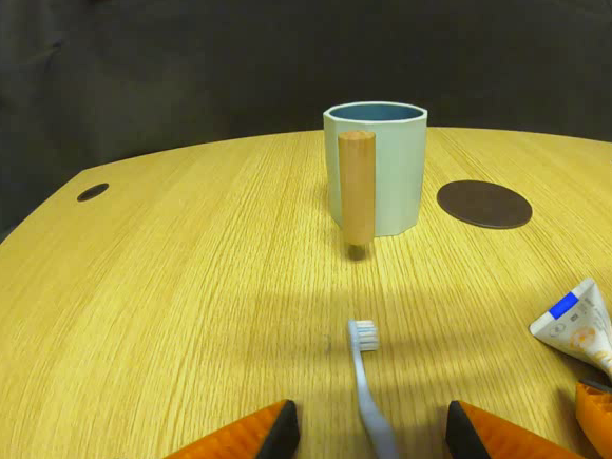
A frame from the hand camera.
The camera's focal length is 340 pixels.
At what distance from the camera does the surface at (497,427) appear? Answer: That's 8.2 cm.
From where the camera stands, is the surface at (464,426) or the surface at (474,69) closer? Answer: The surface at (464,426) is nearer.
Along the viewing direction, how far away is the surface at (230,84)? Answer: I'd say 33.8 cm.
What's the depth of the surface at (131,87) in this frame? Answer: Roughly 33.3 cm from the viewpoint.
